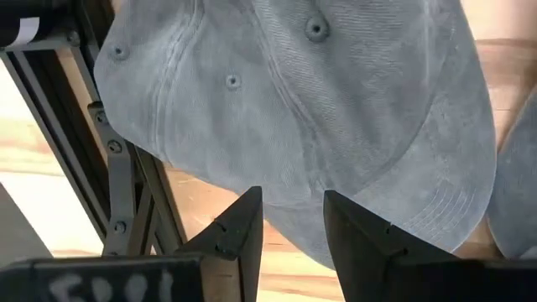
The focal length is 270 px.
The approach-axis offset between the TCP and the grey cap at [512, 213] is 47 mm.
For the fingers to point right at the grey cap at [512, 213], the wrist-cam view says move down.
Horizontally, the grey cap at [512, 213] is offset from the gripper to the right.
